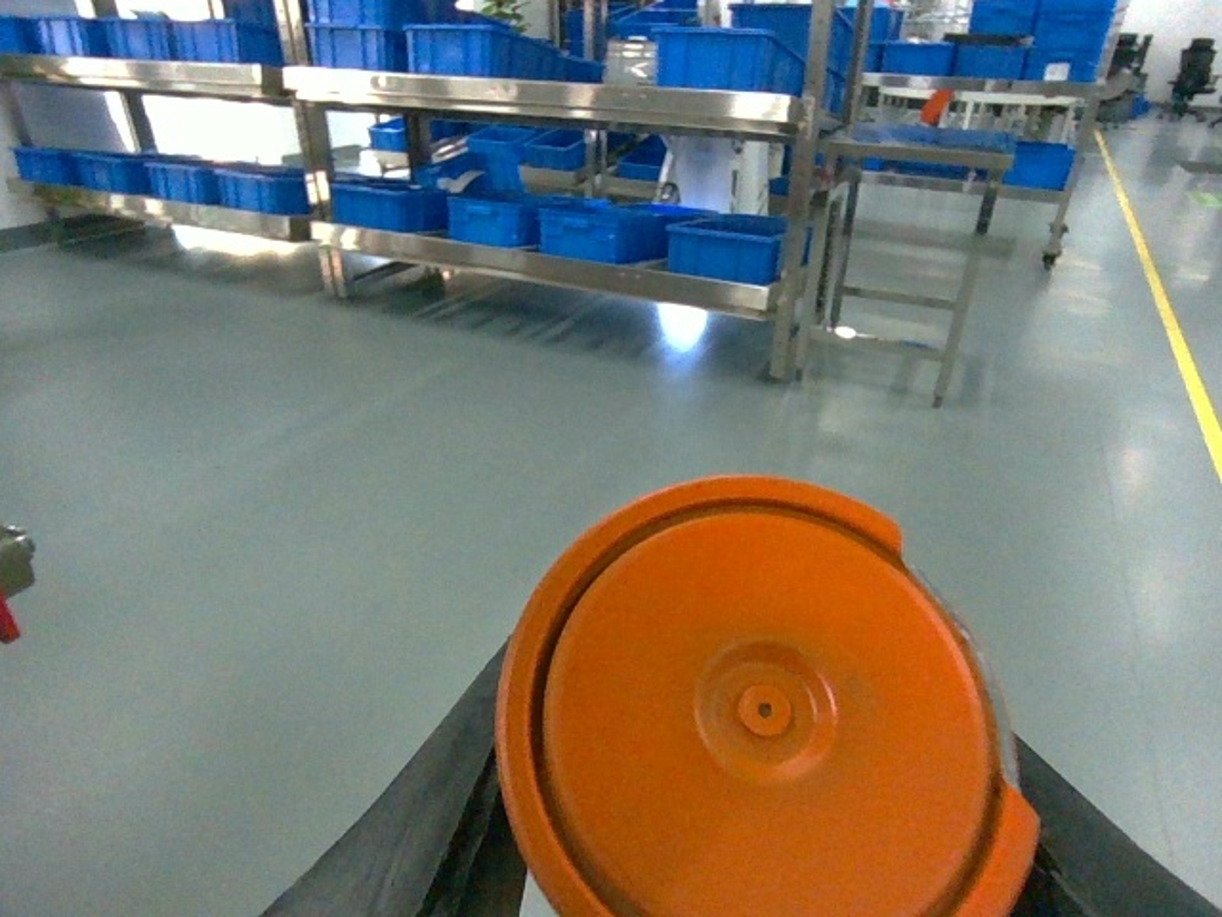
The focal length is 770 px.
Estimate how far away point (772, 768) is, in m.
0.066
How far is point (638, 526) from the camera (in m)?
0.072
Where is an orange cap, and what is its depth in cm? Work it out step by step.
Position in the image: (749, 725)
Opposite edges: (501, 697), (988, 697)
Size in pixels = 988 − 501 = 487 px
Physical size ≈ 4.3 cm
Distance from the camera = focal length × physical size / size in pixels = 770 × 4.3 / 487 = 6.8 cm
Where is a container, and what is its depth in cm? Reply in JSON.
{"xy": [697, 58], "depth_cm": 207.1}
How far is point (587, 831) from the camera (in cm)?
6.4
